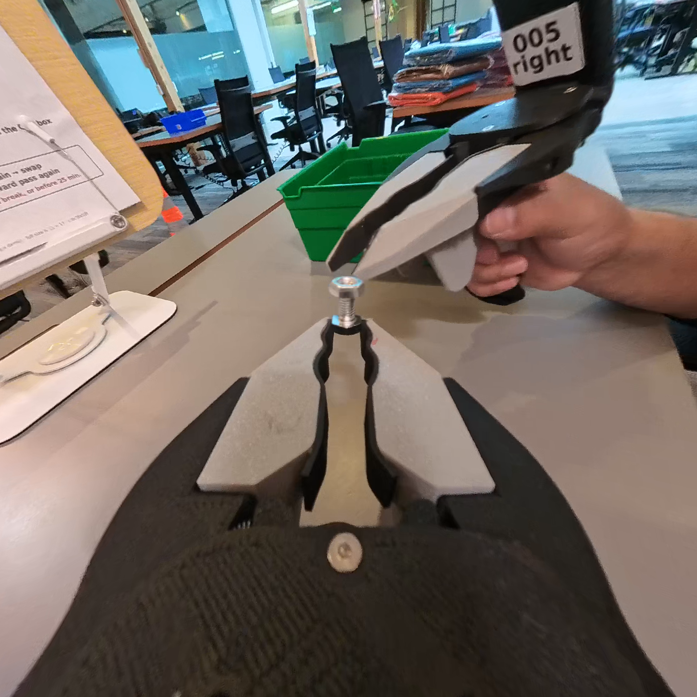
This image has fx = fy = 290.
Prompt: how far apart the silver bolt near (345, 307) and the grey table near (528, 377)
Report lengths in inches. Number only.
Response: 7

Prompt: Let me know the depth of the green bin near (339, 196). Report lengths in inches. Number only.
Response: 13

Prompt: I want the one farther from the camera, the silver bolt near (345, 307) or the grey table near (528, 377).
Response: grey table

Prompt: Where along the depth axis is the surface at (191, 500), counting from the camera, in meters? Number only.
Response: 0.06

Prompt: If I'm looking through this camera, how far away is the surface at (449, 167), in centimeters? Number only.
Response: 17

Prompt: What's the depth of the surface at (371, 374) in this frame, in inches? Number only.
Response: 4

